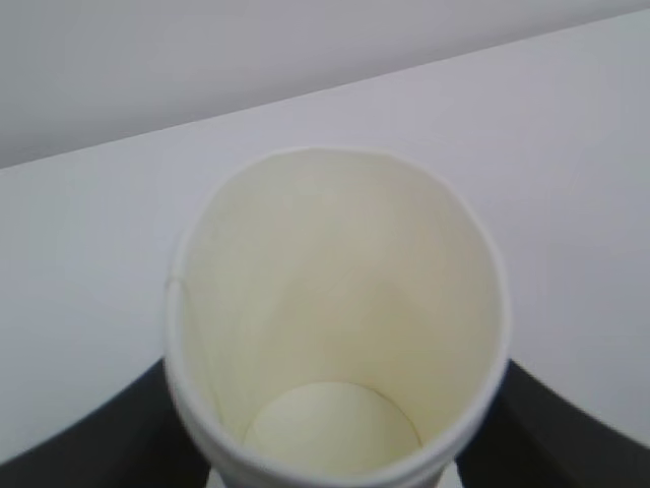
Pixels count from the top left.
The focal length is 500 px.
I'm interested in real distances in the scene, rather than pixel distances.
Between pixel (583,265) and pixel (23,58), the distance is 0.31 meters.
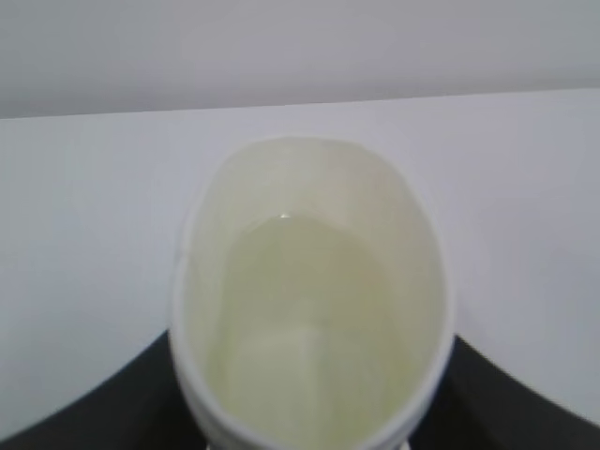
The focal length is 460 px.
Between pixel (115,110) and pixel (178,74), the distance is 0.05 meters.
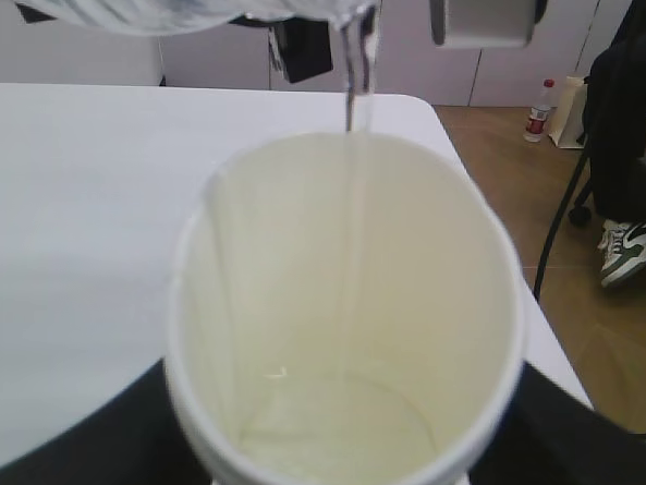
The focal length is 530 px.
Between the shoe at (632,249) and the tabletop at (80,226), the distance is 1.46 meters.
